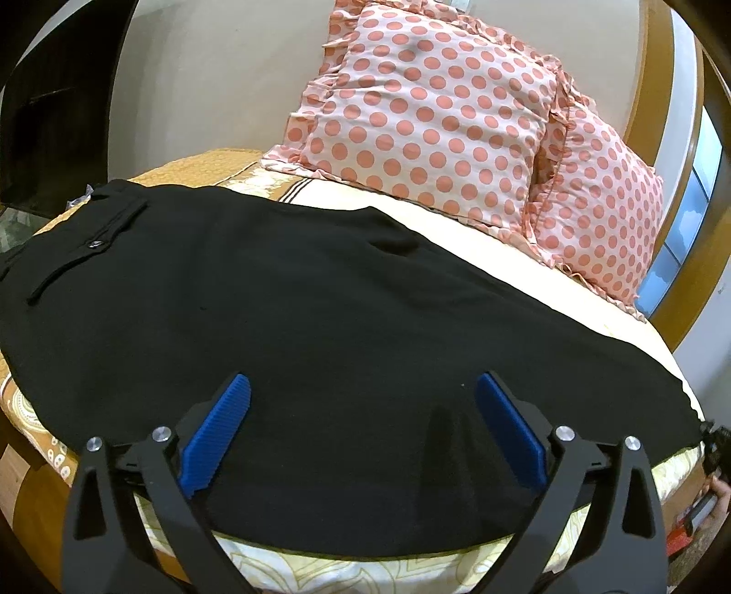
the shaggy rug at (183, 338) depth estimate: not in this picture
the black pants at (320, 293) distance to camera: 172 mm
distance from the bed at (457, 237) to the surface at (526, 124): 296 mm
